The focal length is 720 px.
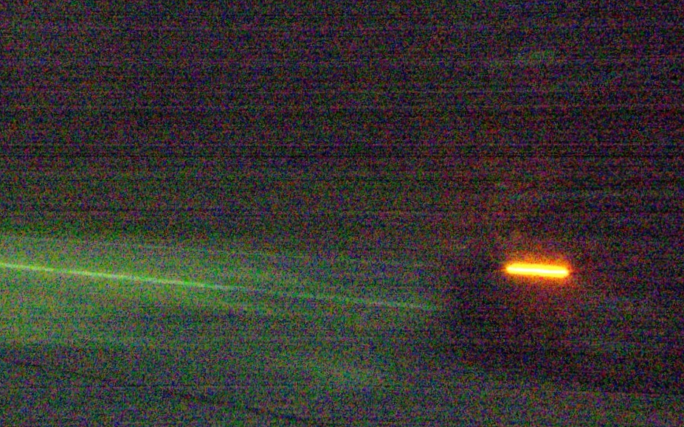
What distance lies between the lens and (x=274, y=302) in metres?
8.64

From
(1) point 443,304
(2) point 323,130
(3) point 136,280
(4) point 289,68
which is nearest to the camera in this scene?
(1) point 443,304

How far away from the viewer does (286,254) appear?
13.7m

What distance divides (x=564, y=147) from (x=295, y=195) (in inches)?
535

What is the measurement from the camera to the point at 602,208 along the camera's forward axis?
5.40 m

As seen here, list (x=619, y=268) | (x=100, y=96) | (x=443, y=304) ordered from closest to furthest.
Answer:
(x=619, y=268), (x=443, y=304), (x=100, y=96)

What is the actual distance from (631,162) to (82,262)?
9182mm

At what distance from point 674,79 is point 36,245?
12.5 meters

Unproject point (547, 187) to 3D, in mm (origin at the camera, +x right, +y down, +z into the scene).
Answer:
(1505, -193, 5622)

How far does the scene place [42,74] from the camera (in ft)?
103

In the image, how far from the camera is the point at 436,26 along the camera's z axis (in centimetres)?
2325

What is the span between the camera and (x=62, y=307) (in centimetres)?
784

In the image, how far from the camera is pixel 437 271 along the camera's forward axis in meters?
11.8

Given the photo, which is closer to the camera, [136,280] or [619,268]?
[619,268]

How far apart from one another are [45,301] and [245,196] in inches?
461

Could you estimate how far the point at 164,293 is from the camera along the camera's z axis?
29.5 ft

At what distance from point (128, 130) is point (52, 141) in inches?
131

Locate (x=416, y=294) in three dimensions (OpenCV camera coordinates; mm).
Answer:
(894, 969, 9339)

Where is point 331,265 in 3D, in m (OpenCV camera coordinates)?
(-0.21, 0.83, 12.20)

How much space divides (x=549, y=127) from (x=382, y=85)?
16822mm

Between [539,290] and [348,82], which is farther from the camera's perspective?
[348,82]

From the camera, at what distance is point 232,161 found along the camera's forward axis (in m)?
23.5

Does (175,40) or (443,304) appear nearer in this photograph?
(443,304)
